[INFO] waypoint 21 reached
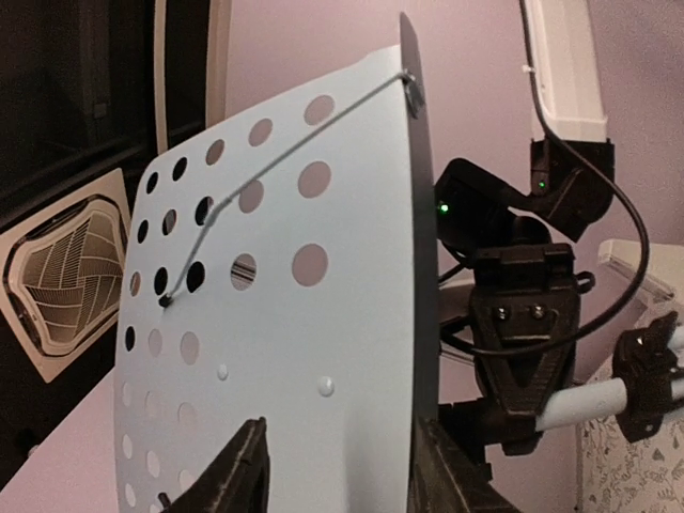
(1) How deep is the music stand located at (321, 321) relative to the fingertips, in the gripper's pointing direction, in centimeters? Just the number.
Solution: 5.5
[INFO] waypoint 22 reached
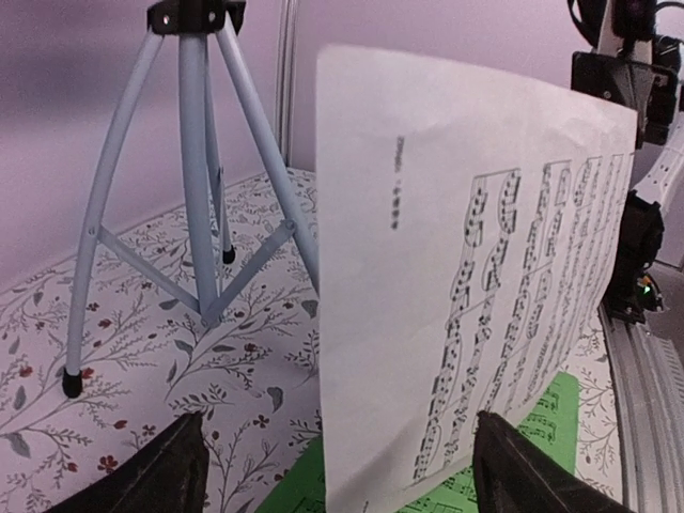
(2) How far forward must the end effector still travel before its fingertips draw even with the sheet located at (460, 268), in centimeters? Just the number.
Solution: 2.1
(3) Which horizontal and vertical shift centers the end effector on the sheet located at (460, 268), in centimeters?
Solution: right: 3.2 / up: 4.2
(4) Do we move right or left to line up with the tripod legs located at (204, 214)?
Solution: left
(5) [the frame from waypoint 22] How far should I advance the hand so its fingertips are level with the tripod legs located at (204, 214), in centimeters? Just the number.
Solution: 19.8
